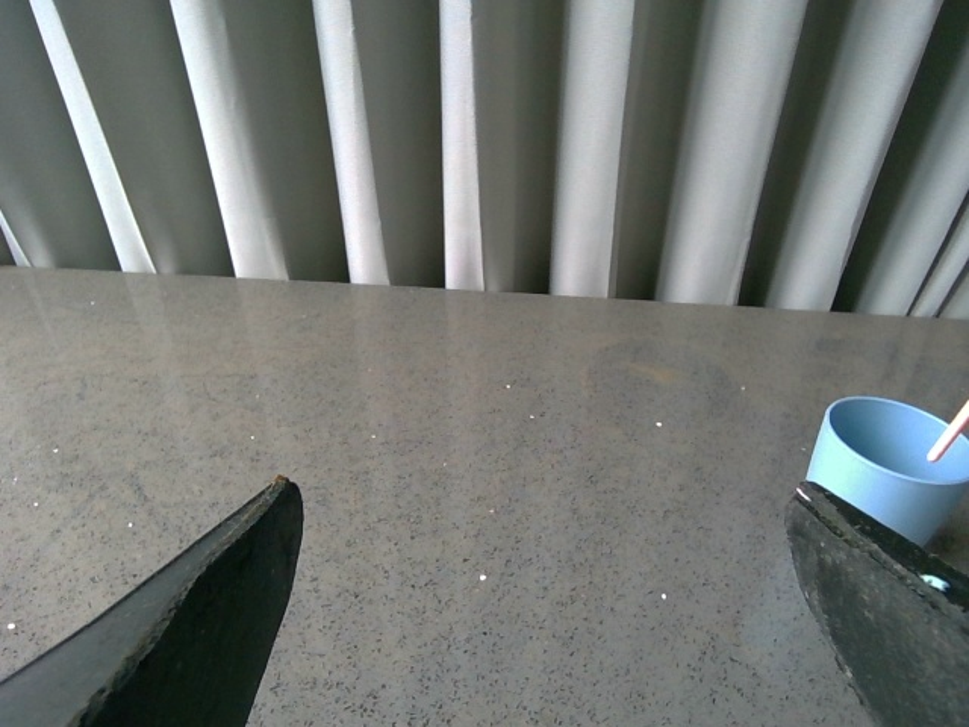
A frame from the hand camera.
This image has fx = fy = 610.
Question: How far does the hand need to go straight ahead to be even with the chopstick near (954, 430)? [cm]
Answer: About 17.9 centimetres along the axis.

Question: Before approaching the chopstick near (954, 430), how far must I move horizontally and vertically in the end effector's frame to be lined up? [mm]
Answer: You'd move 238 millimetres right and 114 millimetres down.

